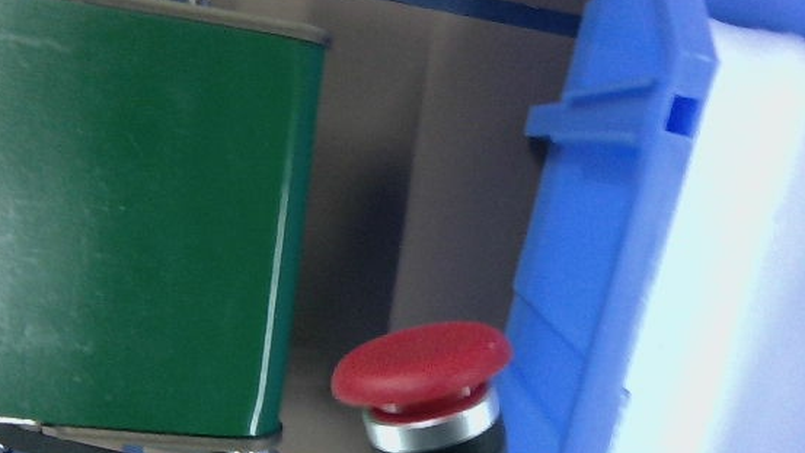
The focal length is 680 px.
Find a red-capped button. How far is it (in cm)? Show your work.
Pixel: (431, 369)
Endpoints: (332, 388), (511, 355)
Size in the image = √((511 - 332)² + (388 - 355)²) = 182 px
Physical size ≈ 3.9 cm
Depth = focal length · physical size / size in the image = 680 · 3.9 / 182 = 14.6 cm
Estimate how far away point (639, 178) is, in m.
0.188
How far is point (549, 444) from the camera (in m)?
0.228
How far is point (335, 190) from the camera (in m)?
0.315
